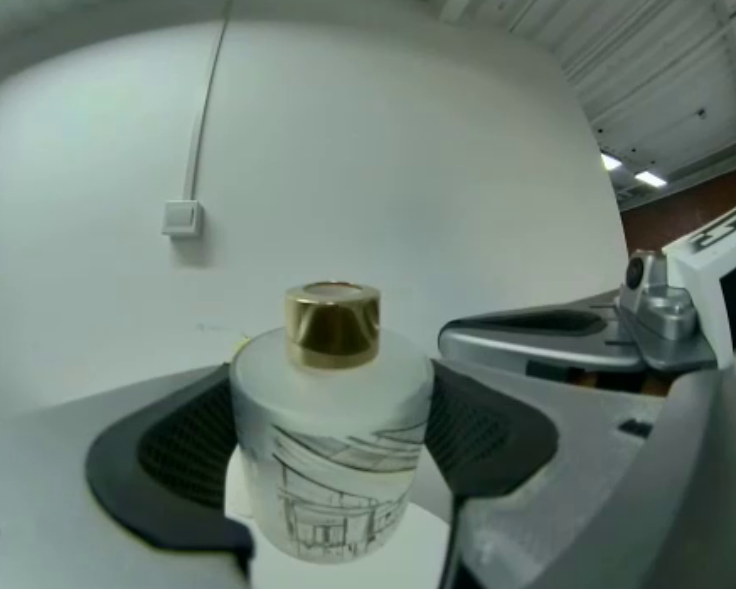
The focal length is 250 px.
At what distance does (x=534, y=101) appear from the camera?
92.8cm

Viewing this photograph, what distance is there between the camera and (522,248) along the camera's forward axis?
0.820 metres

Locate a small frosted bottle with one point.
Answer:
[334,450]

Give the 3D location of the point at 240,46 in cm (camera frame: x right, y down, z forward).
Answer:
(-41.9, -83.5, 53.9)

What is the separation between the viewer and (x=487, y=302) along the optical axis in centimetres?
76.4

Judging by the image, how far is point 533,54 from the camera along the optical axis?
1.003m

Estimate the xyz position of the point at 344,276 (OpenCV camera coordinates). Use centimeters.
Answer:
(-5.8, -4.3, 63.5)

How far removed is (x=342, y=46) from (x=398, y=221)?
0.703 meters

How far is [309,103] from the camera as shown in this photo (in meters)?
0.612

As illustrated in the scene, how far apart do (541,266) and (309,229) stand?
81.5 centimetres

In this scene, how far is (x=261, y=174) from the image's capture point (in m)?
0.576

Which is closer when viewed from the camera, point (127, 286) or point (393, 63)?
point (127, 286)

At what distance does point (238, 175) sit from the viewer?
0.557m

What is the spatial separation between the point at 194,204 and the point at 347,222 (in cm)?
38.9

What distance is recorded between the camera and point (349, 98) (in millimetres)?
649

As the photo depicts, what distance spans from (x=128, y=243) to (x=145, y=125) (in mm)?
369

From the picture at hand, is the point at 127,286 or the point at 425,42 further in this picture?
the point at 425,42

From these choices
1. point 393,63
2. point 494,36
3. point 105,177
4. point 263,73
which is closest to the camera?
point 105,177
